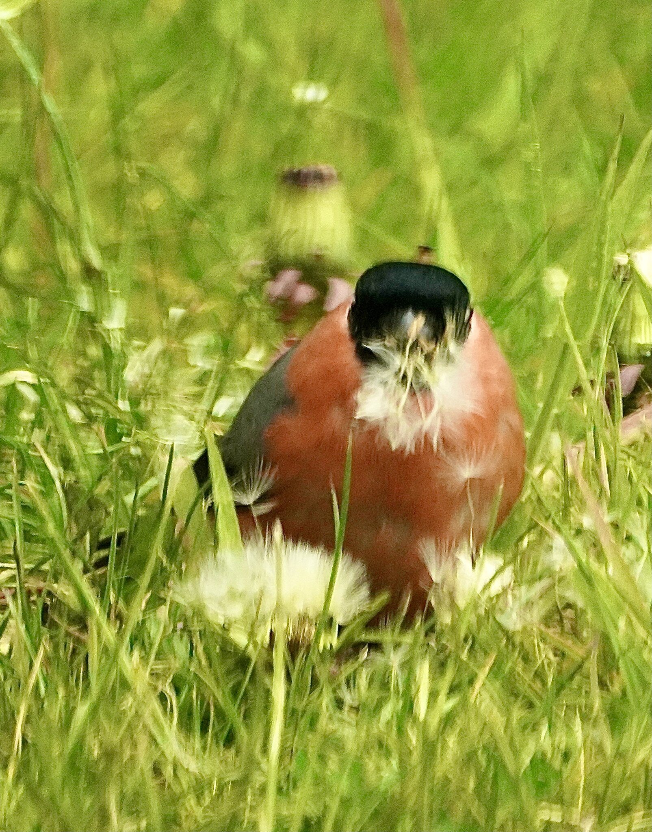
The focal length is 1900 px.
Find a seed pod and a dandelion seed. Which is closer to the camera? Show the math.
Seed pod: at (310, 224), depth ≈ 45.5 cm
Dandelion seed: at (258, 594), depth ≈ 33.0 cm
Comparison: 33.0 < 45.5
Closer to the camera: dandelion seed
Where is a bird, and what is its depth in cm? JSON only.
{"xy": [393, 428], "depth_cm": 34.3}
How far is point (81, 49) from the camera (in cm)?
57.5
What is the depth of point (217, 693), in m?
0.316
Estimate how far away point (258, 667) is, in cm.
32.2
